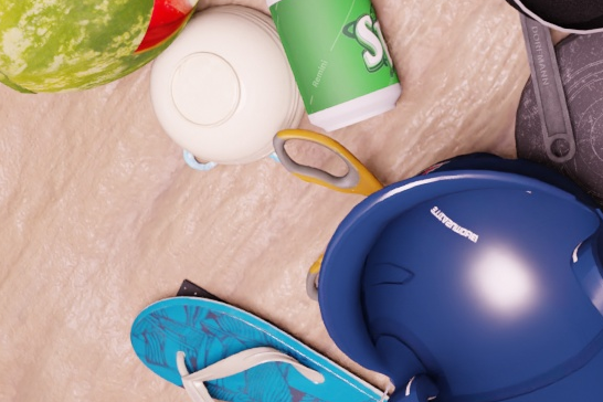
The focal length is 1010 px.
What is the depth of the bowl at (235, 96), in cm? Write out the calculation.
Opposite edges: (229, 5), (229, 165)
Physical size: about 14.6 cm
Size in the image = 165 - 5 = 160 px
Distance from the camera = focal length * physical size / size in the image = 1010 * 14.6 / 160 = 92.2 cm
